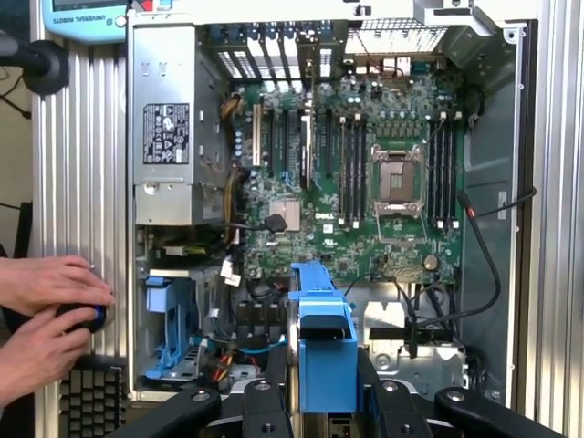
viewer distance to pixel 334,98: 20.0in
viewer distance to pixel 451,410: 3.6in
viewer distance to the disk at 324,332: 4.7in
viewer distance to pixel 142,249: 16.2in
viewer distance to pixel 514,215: 13.9in
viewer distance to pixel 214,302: 17.7in
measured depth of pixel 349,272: 20.4in
